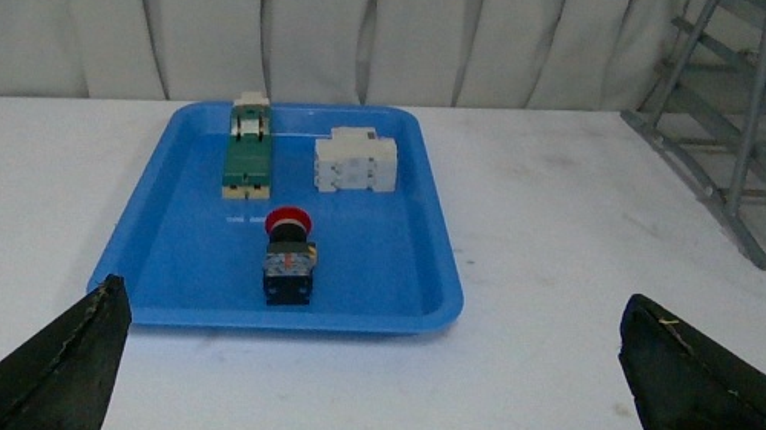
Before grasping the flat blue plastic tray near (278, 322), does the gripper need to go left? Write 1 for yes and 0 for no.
1
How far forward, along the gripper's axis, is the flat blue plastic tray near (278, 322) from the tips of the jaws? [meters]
roughly 0.225 meters
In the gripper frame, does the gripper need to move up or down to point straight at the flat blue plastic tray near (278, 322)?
down
